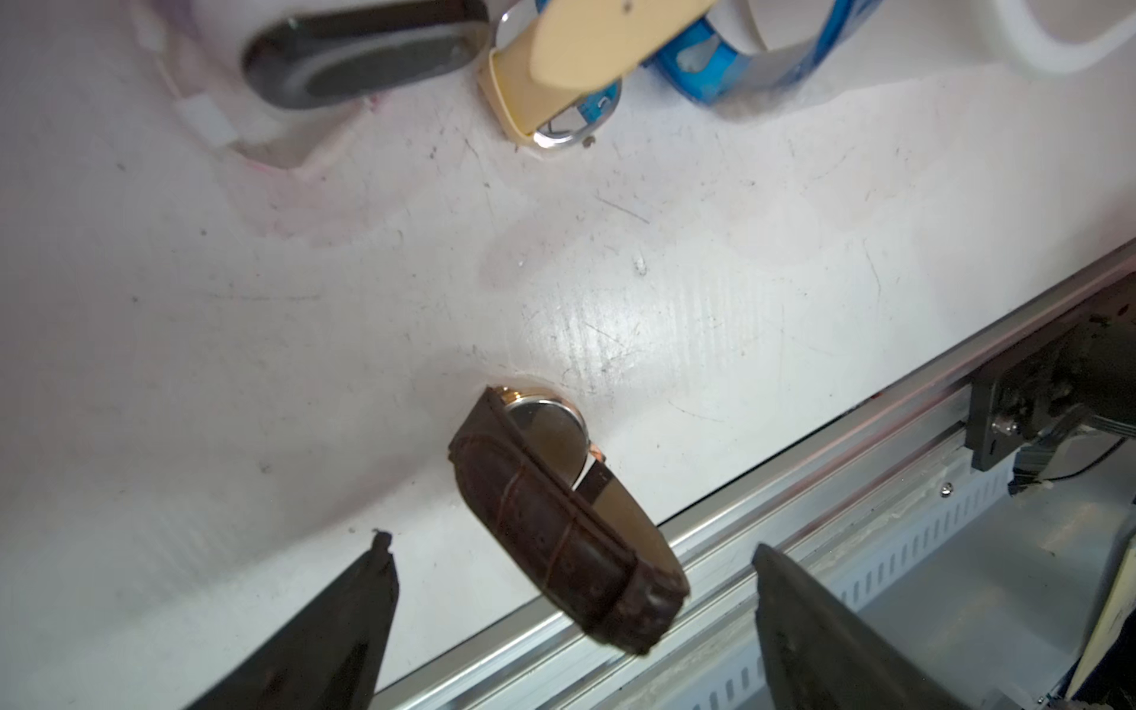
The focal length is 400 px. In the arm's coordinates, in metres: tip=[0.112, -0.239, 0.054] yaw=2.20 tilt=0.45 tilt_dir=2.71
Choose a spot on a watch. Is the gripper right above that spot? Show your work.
Watch: at (554, 497)
Where the gripper would land: (569, 573)
Gap right in the picture ≈ -0.004 m
Gap up in the picture ≈ 0.020 m
Picture right, in the arm's axes = (cos(yaw), sin(yaw)) = (cos(2.20), sin(2.20)) = (-0.589, 0.808)
Picture up, in the arm's axes = (-sin(yaw), cos(yaw)) = (-0.808, -0.589)
Move = gap right · picture right + gap up · picture up = -0.004 · (-0.589, 0.808) + 0.020 · (-0.808, -0.589) = (-0.014, -0.015) m
Goal = tip + move = (0.112, -0.239) + (-0.014, -0.015) = (0.098, -0.254) m
Length of the move = √((-0.014)² + (-0.015)²) = 0.021 m
Lined up (within 0.02 m)? 0.021 ≥ 0.02, so no
